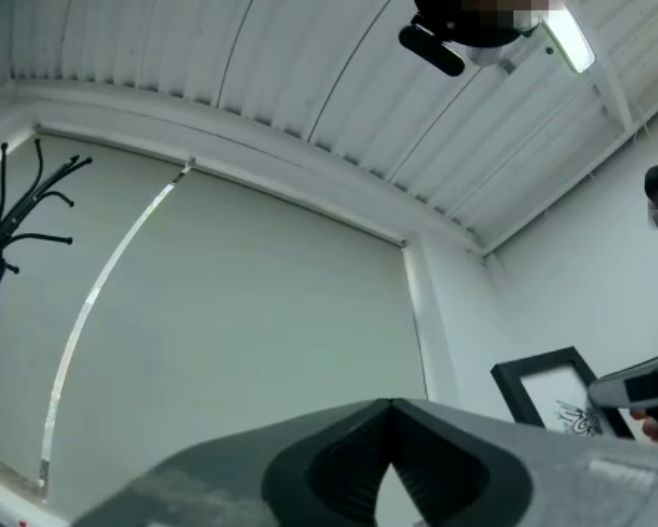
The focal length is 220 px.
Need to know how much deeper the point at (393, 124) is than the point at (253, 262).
8.3 inches
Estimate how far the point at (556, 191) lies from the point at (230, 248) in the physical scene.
92.5 inches
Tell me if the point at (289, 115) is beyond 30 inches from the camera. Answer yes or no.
yes
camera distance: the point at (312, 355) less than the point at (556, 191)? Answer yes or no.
yes
